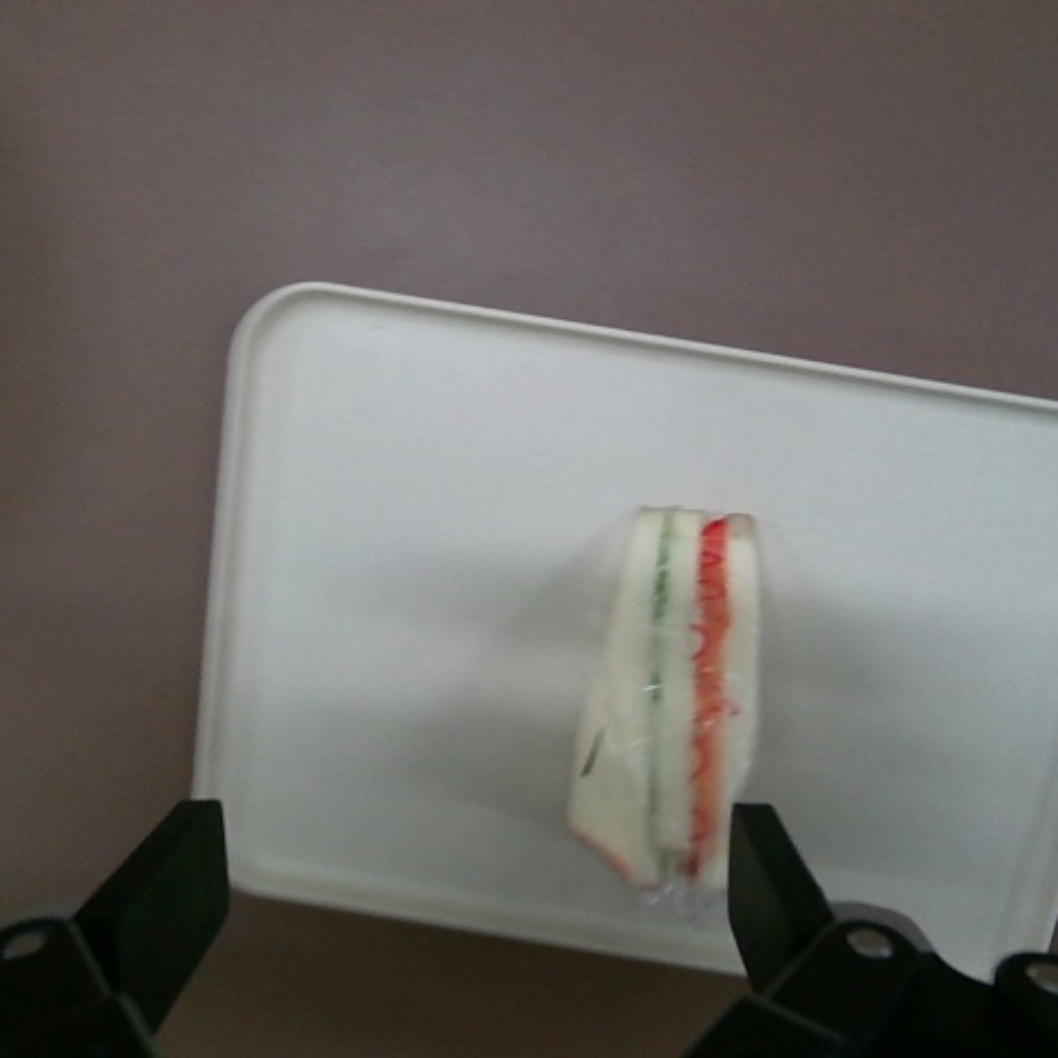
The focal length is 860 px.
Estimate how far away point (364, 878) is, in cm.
38.8
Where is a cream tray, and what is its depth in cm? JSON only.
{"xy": [413, 554], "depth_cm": 36.1}
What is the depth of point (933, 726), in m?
0.364
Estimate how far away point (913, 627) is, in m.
0.356
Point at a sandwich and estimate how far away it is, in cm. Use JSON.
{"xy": [673, 695], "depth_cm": 29.6}
